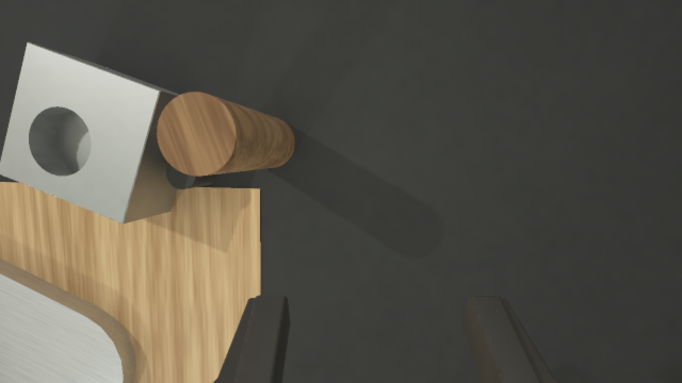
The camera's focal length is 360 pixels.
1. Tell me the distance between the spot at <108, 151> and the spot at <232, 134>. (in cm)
About 9.5 cm
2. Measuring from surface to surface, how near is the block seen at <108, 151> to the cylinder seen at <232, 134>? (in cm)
About 3.1 cm
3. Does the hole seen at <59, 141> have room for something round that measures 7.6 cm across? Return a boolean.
False
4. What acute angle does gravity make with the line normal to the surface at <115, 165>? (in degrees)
About 0 degrees
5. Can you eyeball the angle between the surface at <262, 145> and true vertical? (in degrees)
About 0 degrees
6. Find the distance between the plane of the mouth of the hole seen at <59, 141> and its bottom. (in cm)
About 1.6 cm
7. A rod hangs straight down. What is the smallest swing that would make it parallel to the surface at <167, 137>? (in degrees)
About 90 degrees
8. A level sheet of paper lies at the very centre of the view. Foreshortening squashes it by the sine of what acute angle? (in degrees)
About 81 degrees
